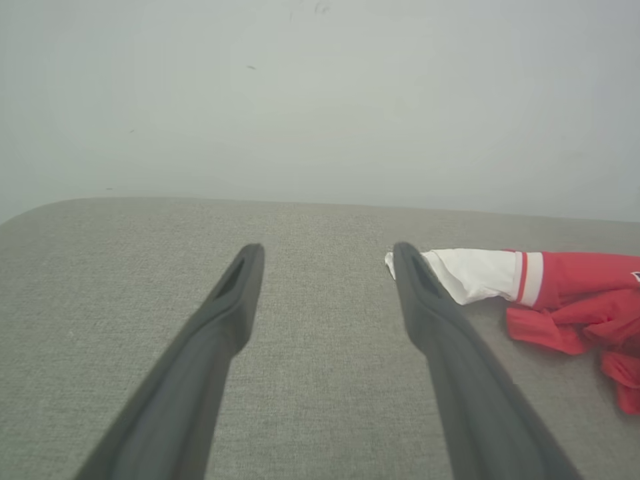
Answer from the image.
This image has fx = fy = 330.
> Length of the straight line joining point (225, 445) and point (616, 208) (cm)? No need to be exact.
89 cm.
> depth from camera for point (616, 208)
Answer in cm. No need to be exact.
67 cm.
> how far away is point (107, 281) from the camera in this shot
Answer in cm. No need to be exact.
29 cm.
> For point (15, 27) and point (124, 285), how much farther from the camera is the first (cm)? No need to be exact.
19 cm.
